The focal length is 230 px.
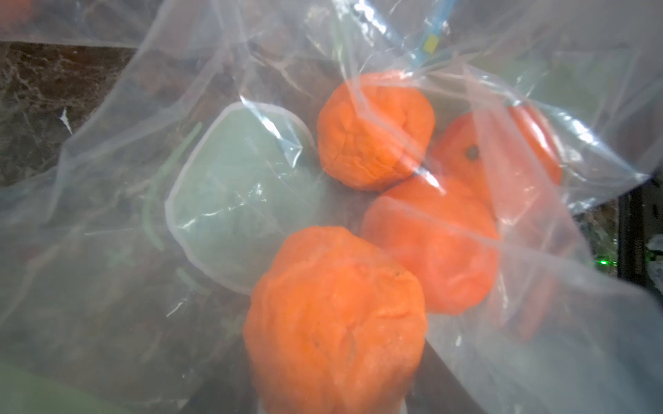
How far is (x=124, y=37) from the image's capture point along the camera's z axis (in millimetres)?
167

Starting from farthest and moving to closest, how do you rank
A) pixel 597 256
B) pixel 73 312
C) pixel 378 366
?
pixel 597 256
pixel 73 312
pixel 378 366

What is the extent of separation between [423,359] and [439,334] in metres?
0.109

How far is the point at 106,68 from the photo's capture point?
0.520 feet

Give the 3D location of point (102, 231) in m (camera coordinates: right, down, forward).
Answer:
(-0.131, 0.014, 0.134)

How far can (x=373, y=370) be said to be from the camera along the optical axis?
66 mm

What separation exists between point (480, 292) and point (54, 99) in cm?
26.9

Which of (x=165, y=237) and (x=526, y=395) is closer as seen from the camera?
(x=165, y=237)

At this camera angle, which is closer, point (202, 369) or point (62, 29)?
point (202, 369)

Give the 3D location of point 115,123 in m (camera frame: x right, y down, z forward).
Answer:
(-0.138, -0.050, 0.151)

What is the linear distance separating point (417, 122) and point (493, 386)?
7.04 inches

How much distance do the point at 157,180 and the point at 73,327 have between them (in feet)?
0.272

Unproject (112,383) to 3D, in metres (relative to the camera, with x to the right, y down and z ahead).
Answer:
(-0.110, 0.085, 0.118)

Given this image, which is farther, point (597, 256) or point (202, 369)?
point (597, 256)

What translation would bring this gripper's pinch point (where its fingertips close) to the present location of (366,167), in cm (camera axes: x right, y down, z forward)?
(2.0, -7.0, 3.1)

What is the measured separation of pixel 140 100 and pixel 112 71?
0.092 ft

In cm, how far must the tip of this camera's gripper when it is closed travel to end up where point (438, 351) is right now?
10.9

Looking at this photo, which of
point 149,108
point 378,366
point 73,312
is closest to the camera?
point 378,366

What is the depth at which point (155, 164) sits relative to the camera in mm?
149

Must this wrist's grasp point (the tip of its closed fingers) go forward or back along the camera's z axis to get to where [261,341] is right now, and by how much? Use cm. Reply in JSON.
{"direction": "back", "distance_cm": 2.4}

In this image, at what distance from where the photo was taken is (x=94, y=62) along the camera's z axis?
6.21 inches

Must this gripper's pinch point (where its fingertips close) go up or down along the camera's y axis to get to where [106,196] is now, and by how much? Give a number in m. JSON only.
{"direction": "up", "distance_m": 0.056}

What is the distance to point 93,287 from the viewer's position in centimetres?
12.6

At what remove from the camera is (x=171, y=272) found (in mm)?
137

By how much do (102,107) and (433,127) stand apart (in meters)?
0.209

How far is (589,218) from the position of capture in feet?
0.730

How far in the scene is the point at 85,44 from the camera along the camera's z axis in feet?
0.524
